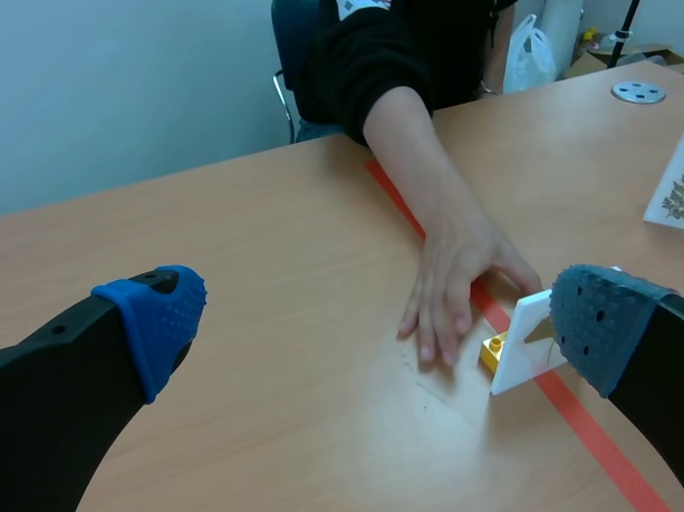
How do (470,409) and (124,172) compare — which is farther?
(124,172)

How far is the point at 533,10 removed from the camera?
8.595 feet

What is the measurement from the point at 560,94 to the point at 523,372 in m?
0.582

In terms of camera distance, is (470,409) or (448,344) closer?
(470,409)

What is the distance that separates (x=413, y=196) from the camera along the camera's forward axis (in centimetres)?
46.0

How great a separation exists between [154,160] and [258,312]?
762 millimetres

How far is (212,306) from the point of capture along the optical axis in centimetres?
44.3

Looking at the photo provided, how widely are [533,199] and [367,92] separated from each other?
0.785 feet

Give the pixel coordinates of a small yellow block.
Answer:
[494, 350]

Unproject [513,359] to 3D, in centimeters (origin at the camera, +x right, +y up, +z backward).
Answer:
(13.0, -7.9, -32.9)

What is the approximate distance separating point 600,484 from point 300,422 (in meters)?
0.218

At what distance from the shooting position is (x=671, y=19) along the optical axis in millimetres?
2395

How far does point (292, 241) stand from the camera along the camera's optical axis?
507mm

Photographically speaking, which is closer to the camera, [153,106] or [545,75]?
[153,106]

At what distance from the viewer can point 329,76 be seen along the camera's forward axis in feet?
1.867

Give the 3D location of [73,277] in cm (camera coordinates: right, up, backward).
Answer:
(-30.4, -2.4, -49.2)

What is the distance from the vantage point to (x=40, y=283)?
489 mm

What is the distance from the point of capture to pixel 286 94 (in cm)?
113.6
